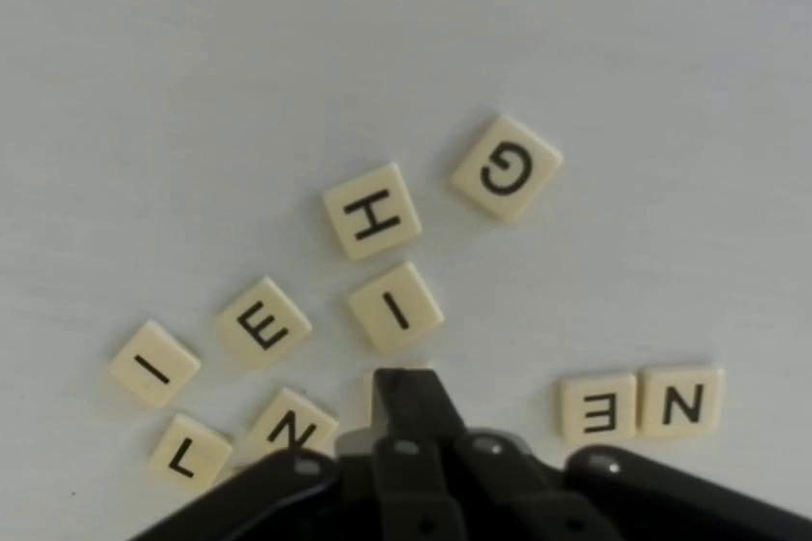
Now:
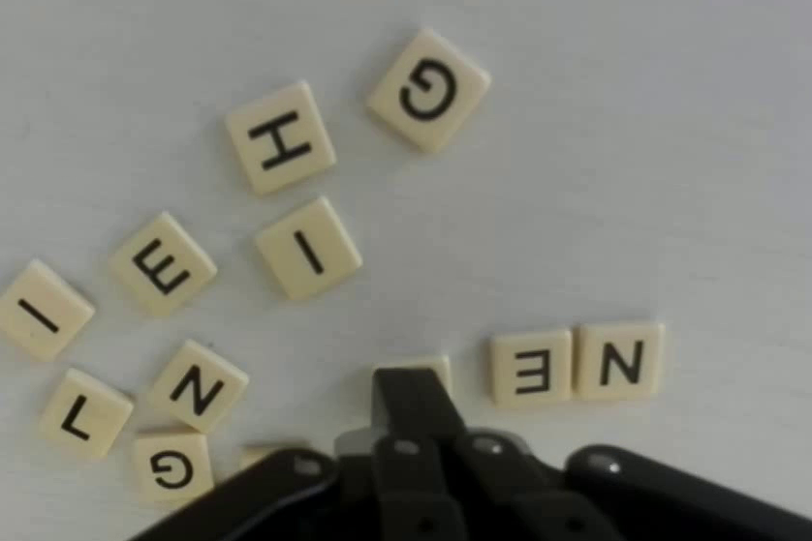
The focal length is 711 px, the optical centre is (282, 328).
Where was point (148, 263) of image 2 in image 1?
[251, 322]
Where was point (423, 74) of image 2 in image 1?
[502, 154]
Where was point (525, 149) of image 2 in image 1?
[594, 216]
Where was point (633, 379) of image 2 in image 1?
[693, 419]
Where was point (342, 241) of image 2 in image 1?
[426, 300]
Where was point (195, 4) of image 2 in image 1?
[297, 99]
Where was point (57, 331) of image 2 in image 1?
[168, 382]
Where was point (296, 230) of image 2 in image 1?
[384, 291]
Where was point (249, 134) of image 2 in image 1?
[344, 209]
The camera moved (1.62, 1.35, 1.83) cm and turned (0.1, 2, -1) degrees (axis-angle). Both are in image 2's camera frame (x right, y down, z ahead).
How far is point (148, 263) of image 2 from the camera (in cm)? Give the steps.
In image 1: (251, 322)
Lens distortion: small
With the camera's turn undone = (251, 322) rotated by (-0.1, -2, 1) degrees = (226, 322)
Shift in x = 226 - 148 = 78 px
Pixels from centre = 226 - 282 = -56 px
Depth = (focal length · move right - pixels from centre · move ahead) / shift = (711 · 1.62 - (-56) · 1.83) / 78 = (1151.82 - (-102.48)) / 78 = 1254.3 / 78 = 16.1 cm
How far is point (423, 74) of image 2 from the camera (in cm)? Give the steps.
In image 1: (502, 154)
Lens distortion: small
With the camera's turn undone = (502, 154) rotated by (-0.1, -2, 1) degrees = (478, 161)
Shift in y = 161 - 74 = 87 px
Pixels from centre = 161 - 328 = -167 px
Depth = (focal length · move down - pixels from centre · move ahead) / shift = (711 · 1.35 - (-167) · 1.83) / 87 = (959.85 - (-305.61)) / 87 = 1265.46 / 87 = 14.5 cm
